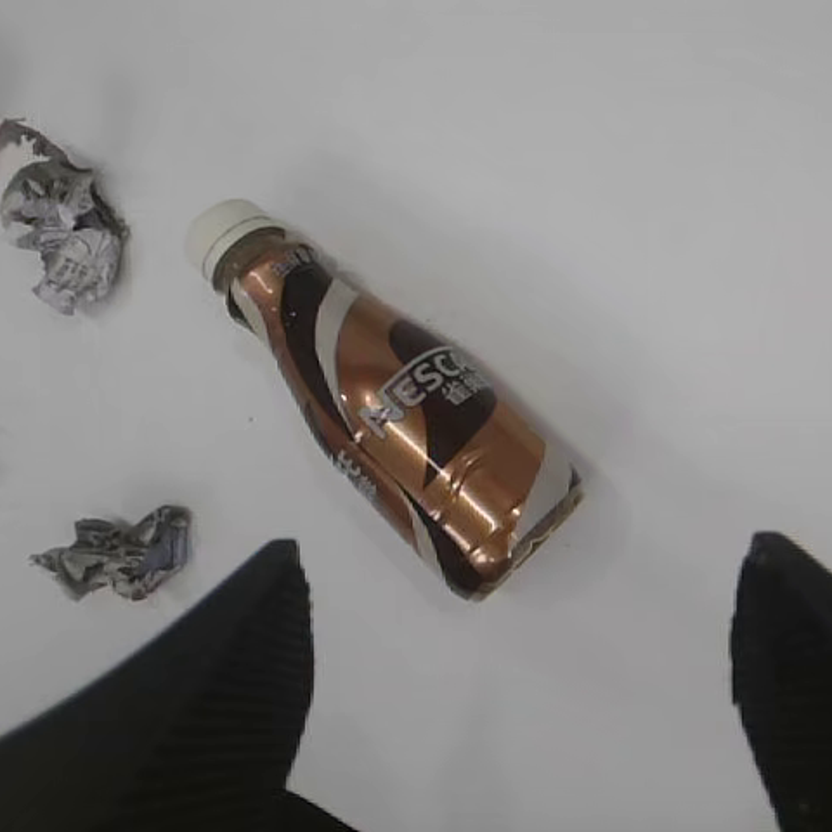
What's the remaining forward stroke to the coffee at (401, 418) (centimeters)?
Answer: 14.0 cm.
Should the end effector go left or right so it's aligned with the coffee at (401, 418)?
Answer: Left.
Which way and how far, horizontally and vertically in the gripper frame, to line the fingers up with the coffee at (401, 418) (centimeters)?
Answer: Left: 3.4 cm, then down: 4.8 cm.
